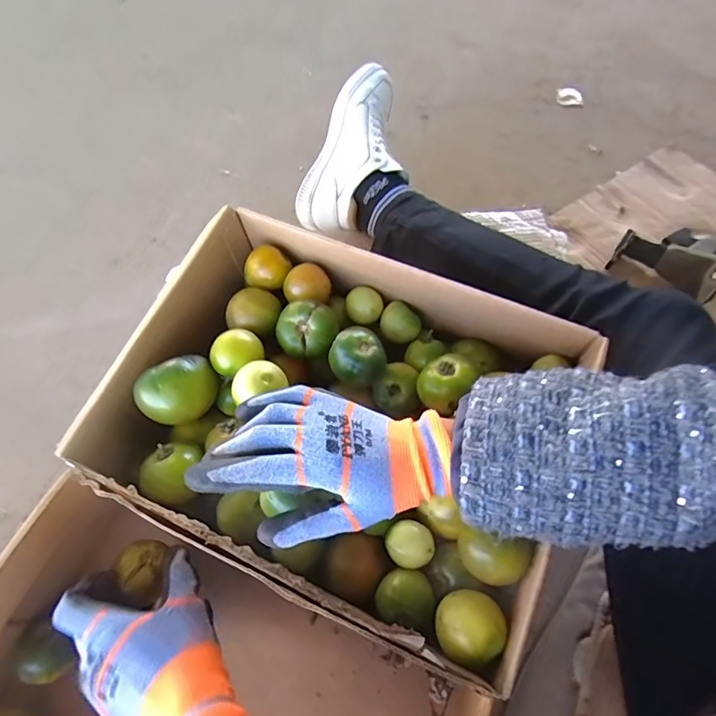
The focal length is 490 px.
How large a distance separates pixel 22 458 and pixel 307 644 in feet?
1.393

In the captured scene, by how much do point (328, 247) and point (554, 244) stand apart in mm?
304

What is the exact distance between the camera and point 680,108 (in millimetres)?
809

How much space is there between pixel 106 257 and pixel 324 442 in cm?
59.8

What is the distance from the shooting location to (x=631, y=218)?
0.713 metres

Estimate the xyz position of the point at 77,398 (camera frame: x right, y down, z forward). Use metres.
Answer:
(-0.359, 0.051, 0.631)

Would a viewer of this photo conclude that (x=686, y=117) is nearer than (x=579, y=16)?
Yes

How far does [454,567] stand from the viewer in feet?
1.214

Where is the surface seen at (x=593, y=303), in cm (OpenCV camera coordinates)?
(19.9, -4.7, 41.9)

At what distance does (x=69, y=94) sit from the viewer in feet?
3.125

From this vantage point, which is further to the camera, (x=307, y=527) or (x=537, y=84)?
(x=537, y=84)

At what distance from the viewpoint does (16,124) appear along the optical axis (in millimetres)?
914

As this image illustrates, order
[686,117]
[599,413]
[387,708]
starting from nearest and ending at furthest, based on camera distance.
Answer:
[599,413] < [387,708] < [686,117]

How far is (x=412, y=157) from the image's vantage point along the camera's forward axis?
824 millimetres

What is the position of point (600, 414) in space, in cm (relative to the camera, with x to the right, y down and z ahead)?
(15.0, 3.5, 30.6)

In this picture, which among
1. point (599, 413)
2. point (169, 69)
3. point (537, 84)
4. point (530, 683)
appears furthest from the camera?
point (169, 69)

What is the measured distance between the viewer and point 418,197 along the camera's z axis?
57.0 cm

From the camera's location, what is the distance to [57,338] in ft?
2.226

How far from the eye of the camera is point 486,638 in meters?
0.318

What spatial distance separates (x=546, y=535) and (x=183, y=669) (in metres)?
0.240

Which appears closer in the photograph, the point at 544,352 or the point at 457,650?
the point at 457,650

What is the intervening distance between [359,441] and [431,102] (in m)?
0.766

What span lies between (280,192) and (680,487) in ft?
2.191
